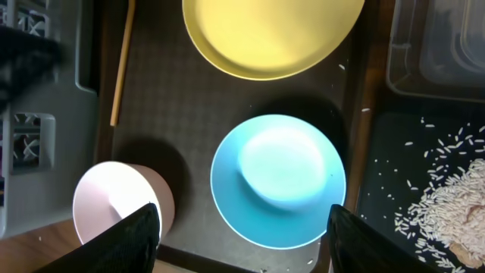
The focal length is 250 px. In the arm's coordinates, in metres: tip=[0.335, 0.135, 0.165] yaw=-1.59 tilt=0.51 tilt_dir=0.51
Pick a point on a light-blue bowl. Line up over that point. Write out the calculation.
Light-blue bowl: at (278, 182)
Going straight down, the gripper lands at: (285, 169)
Gap right in the image: about -0.007 m
Gap up in the image: about -0.013 m
Image right, in the arm's axes = (cos(yaw), sin(yaw)) = (cos(-1.59), sin(-1.59)) = (-0.019, -1.000)
Image up, in the arm's axes = (-sin(yaw), cos(yaw)) = (1.000, -0.019)
Move = gap right * image right + gap up * image up = -0.007 * (-0.019, -1.000) + (-0.013) * (1.000, -0.019) = (-0.013, 0.007) m
Goal = tip + move = (0.335, 0.135) + (-0.013, 0.007) = (0.322, 0.142) m
Length of the move = sqrt((-0.013)^2 + 0.007^2) = 0.015 m
Already lined up (within 0.02 m)? 0.015 < 0.02, so yes
